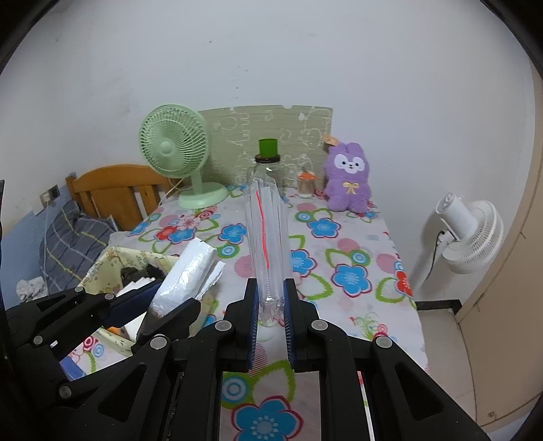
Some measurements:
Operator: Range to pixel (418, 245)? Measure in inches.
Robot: 29.4 inches
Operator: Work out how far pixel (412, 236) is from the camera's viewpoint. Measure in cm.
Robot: 73.1 centimeters
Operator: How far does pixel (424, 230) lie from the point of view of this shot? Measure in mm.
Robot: 702 millimeters
